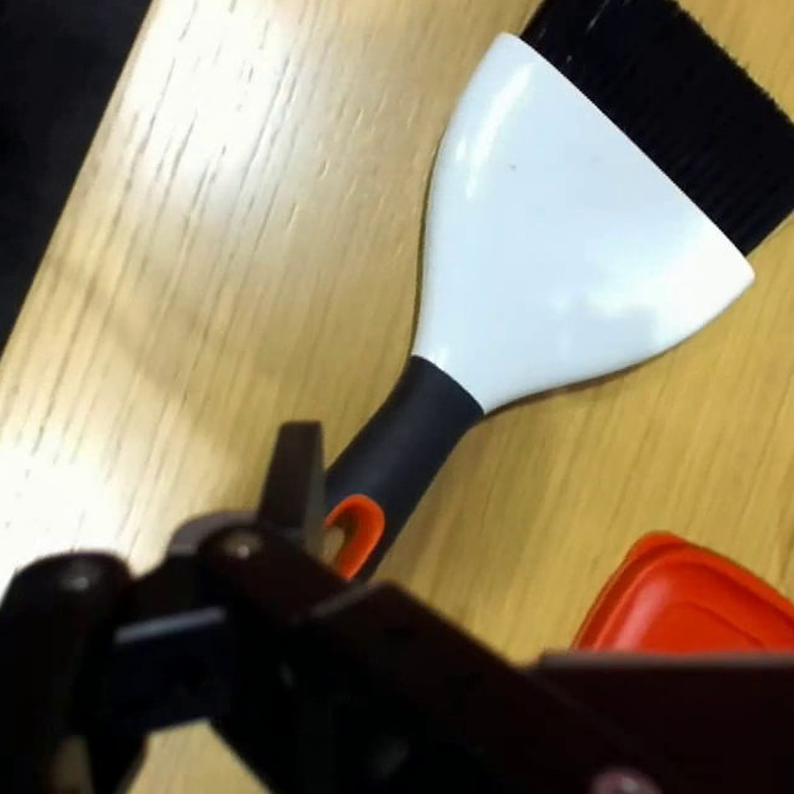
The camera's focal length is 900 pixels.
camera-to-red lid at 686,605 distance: 389 mm
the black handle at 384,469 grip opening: 34 mm
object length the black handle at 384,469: 70 mm
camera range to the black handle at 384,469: 341 mm
